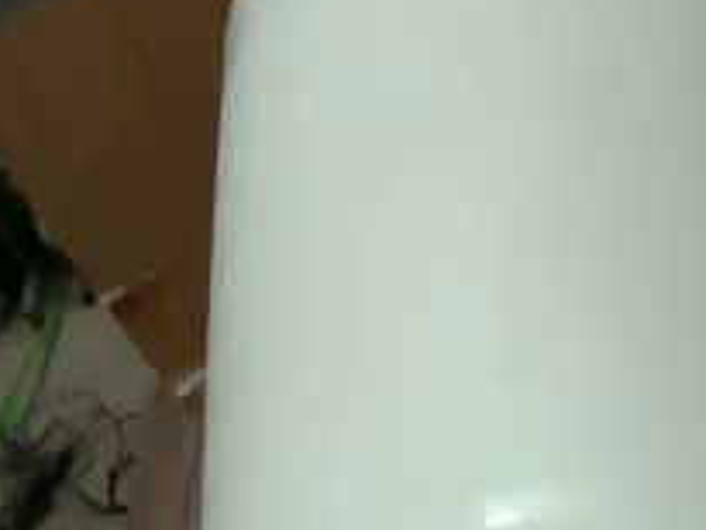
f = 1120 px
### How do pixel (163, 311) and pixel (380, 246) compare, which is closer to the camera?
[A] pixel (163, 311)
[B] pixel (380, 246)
B

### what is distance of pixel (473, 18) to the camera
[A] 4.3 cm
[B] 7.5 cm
B

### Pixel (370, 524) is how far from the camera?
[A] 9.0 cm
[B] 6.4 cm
B

